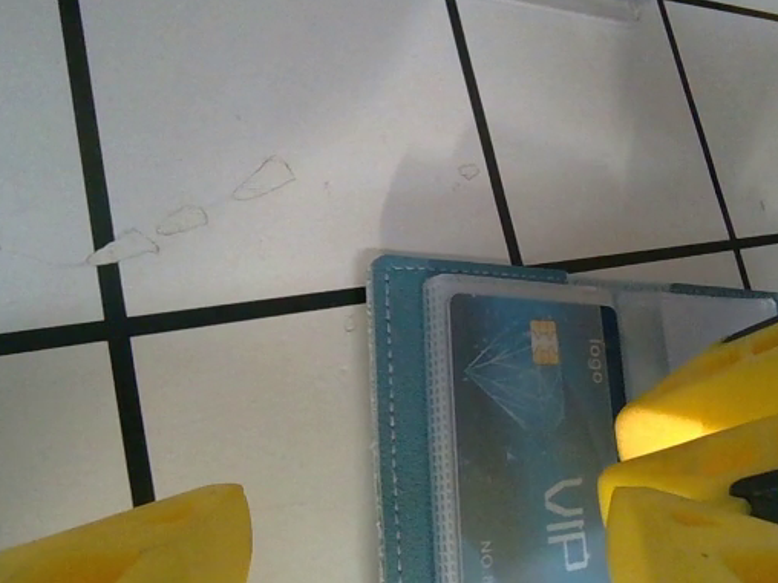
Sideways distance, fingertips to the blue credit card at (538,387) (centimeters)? right by 2.7 centimeters
